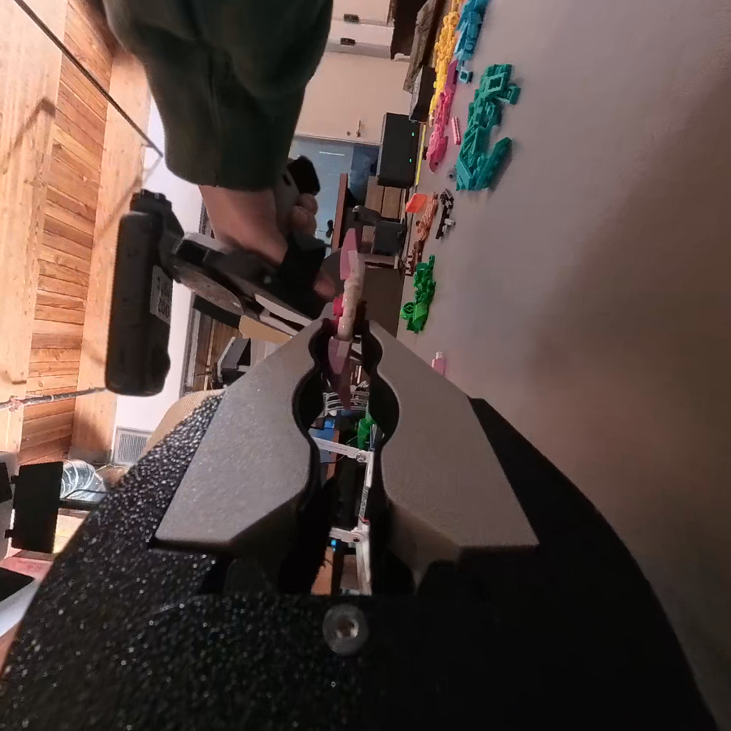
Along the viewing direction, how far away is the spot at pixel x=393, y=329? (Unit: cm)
67.0 cm.
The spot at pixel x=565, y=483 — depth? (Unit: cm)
7.7 cm.
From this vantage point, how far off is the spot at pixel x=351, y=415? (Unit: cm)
128.7 cm.
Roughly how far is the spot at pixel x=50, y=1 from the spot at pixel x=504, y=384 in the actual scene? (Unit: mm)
4127 mm.
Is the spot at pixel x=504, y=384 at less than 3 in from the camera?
No.
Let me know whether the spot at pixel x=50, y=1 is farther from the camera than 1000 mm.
Yes.
